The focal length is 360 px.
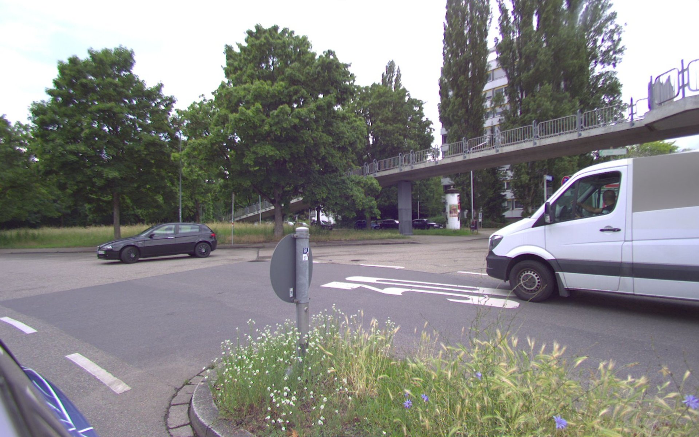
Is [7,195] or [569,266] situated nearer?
[569,266]

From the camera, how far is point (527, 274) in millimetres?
6290

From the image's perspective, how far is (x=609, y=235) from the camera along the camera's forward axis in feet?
17.8

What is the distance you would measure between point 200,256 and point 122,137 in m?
17.0

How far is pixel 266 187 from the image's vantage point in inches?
880

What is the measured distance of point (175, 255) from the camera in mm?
14049

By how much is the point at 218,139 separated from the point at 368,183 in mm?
11526

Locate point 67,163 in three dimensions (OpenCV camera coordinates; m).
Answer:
(-15.21, -2.85, 19.94)

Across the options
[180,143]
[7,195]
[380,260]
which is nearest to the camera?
[380,260]

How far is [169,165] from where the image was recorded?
23.0 metres

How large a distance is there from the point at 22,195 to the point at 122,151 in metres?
12.8

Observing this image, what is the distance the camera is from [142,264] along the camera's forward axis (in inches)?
515

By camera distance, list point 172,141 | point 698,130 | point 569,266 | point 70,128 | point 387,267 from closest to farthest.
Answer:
1. point 569,266
2. point 387,267
3. point 698,130
4. point 70,128
5. point 172,141

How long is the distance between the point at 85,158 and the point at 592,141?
103 ft

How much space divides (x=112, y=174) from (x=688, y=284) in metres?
24.2

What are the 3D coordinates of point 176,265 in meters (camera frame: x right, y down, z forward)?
(-5.75, 1.61, 12.45)

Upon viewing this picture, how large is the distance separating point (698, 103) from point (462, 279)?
7.46 metres

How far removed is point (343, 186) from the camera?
24041mm

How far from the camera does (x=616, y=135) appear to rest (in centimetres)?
1824

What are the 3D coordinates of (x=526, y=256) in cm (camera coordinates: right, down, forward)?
(328, 69, 654)

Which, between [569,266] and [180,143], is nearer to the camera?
[569,266]

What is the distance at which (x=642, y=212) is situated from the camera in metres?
5.17

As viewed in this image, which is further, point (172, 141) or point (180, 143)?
point (172, 141)
